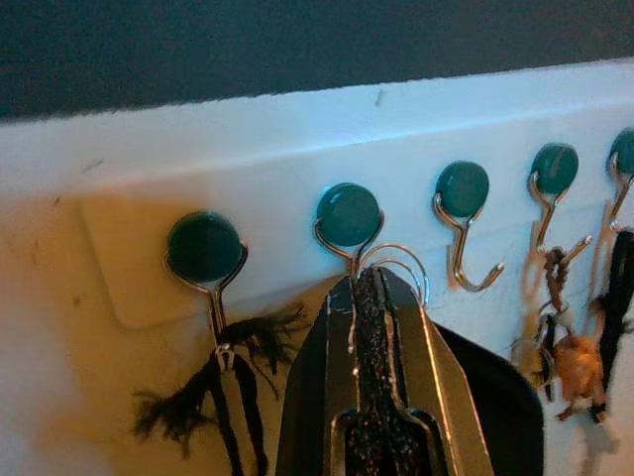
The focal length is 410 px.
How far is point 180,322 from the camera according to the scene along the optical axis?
0.343 ft

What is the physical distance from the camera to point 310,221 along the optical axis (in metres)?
0.11

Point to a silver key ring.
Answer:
(394, 265)

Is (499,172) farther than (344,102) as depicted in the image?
Yes

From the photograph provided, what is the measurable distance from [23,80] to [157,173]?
0.100 ft

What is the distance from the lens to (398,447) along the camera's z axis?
6.2 cm

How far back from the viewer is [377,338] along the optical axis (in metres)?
0.08

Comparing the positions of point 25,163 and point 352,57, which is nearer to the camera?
point 25,163

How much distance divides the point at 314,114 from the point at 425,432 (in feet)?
0.26

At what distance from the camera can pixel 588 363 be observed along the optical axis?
0.16 meters

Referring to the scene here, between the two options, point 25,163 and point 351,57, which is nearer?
point 25,163

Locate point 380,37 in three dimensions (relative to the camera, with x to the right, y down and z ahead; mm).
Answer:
(16, -54, 109)

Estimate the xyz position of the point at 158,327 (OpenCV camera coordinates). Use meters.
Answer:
(-0.041, 0.023, 0.103)

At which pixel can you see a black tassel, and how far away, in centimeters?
(214, 376), 11.1 centimeters

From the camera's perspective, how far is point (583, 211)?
161 mm

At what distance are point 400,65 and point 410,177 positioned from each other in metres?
0.03

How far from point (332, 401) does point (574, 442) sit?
19.8 centimetres

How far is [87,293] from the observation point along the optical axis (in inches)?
3.72

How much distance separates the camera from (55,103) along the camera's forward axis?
8.4 centimetres
